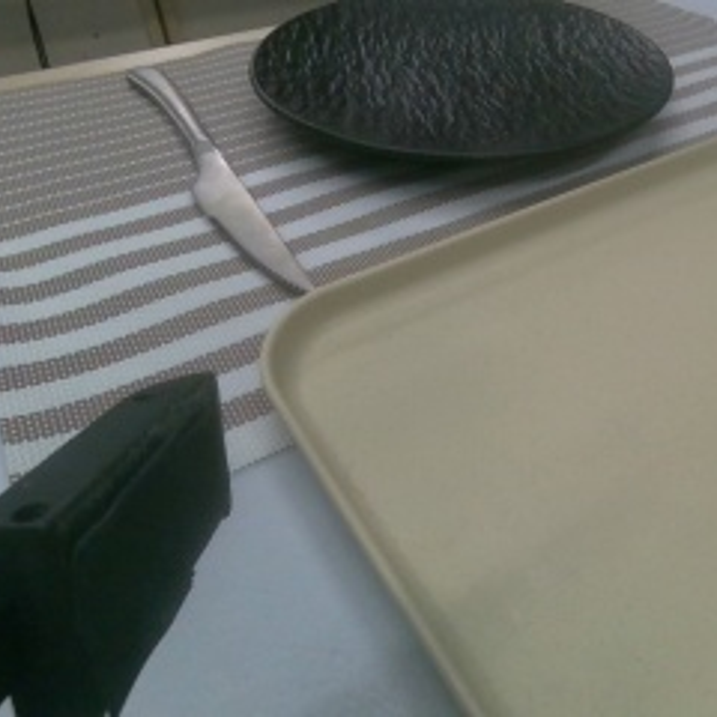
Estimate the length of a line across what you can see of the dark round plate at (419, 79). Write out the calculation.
Actual size ≈ 19.9 cm
Edge pixels: (252, 79), (670, 79)
Size in pixels = 670 - 252 = 418 px
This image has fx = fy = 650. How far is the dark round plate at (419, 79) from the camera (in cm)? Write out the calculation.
Distance from the camera = focal length * actual size / size in pixels = 650 * 19.9 / 418 = 30.9 cm
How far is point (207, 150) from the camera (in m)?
0.287
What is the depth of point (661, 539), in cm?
16.6
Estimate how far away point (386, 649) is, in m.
0.147
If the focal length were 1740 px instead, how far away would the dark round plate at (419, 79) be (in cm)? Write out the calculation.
Distance from the camera = focal length * actual size / size in pixels = 1740 * 19.9 / 418 = 82.8 cm
